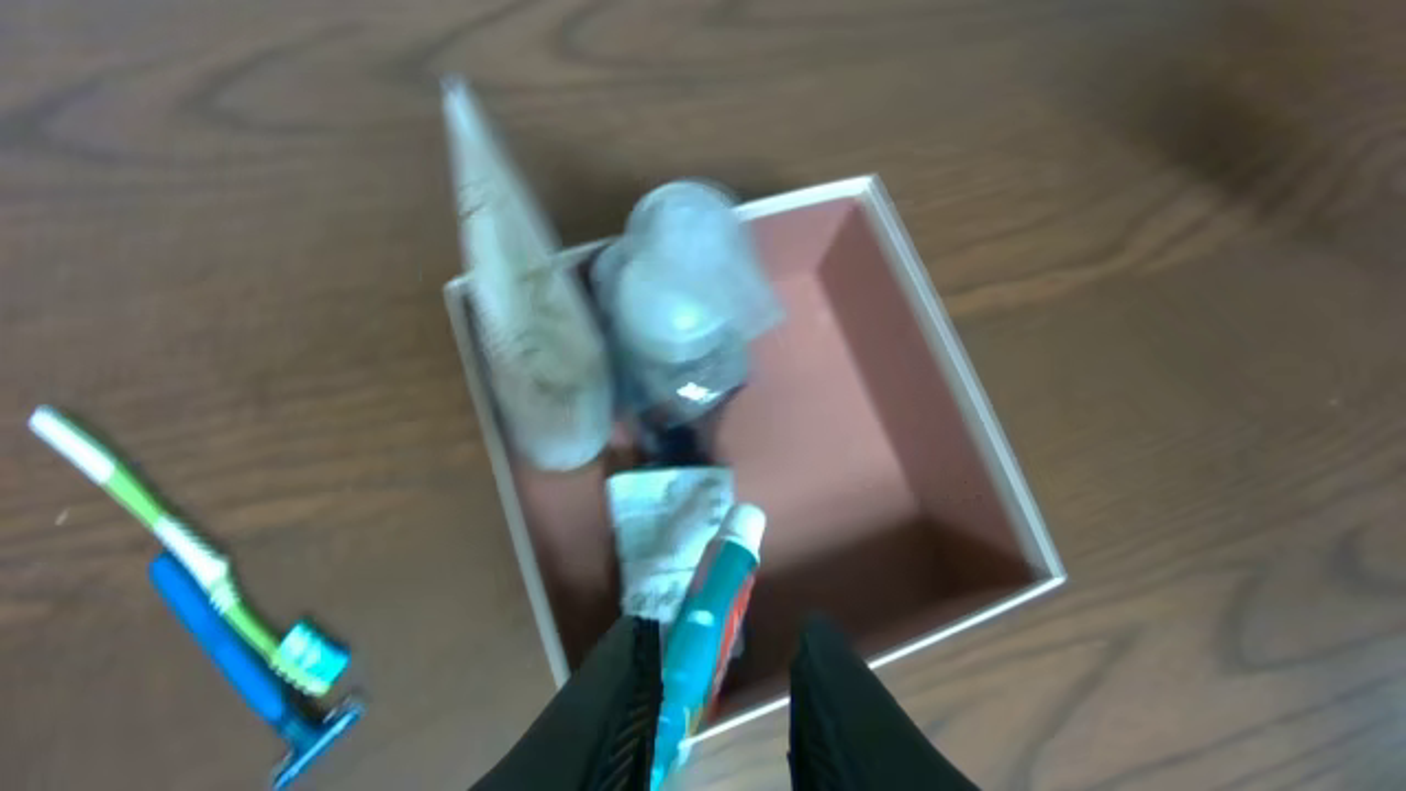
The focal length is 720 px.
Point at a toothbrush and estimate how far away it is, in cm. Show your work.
Position in the image: (304, 658)
Edges: (29, 421), (333, 681)
Size in the image = √((333 - 29)² + (681 - 421)²) = 400 px
True size ≈ 18.4 cm
Depth = focal length · true size / size in the image = 720 · 18.4 / 400 = 33.1 cm
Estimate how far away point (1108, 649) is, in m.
0.361
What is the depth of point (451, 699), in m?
0.314
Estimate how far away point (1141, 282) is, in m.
0.434
